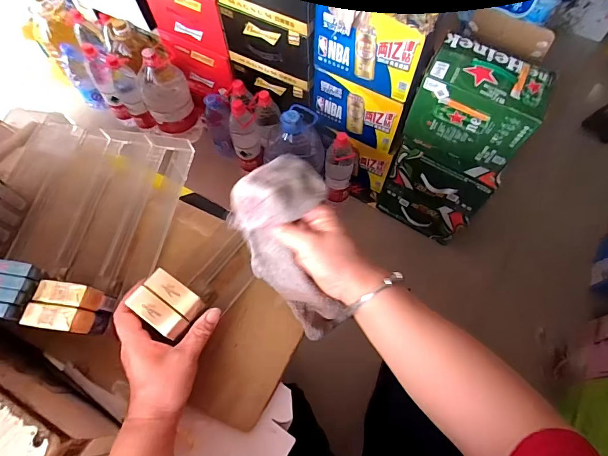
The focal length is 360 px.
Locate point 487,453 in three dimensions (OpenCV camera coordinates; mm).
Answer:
(156, 191, 296)

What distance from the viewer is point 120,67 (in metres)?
1.242

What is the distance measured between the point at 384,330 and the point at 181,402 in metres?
0.213

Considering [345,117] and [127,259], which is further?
[345,117]

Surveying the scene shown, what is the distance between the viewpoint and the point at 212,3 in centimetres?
102.3

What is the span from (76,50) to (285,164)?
4.539 ft

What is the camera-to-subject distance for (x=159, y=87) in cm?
127.3

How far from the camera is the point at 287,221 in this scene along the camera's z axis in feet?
1.124

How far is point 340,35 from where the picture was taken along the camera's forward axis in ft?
2.902

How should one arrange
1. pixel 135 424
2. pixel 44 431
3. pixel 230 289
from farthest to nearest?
1. pixel 230 289
2. pixel 135 424
3. pixel 44 431

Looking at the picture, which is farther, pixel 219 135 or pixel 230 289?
pixel 219 135

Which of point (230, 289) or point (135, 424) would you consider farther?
point (230, 289)

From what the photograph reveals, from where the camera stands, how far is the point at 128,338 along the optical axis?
1.263ft

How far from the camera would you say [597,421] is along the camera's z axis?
79.8 centimetres

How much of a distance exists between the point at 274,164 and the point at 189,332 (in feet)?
0.651

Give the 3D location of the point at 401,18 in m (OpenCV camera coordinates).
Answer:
(0.219, -0.464, 0.789)

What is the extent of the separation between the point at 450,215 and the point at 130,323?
0.937m

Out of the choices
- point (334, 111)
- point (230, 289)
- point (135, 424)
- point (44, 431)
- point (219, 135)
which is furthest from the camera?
point (219, 135)

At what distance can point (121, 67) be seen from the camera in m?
1.242

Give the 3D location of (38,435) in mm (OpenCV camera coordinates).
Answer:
(-217, 171, 315)

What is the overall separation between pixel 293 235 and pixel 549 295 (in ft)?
3.917

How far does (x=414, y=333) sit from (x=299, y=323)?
17.2 cm

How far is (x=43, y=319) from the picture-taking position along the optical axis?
37.5 cm
